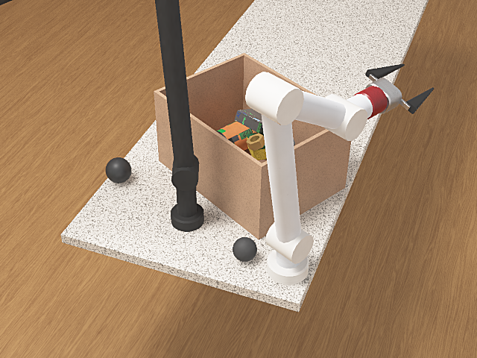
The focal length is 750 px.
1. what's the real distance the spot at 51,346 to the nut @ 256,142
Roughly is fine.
1.0 m
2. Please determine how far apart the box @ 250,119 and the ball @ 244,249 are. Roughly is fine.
0.4 m
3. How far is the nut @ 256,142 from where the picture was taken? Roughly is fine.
1.8 m
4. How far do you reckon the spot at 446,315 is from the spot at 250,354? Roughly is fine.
0.7 m
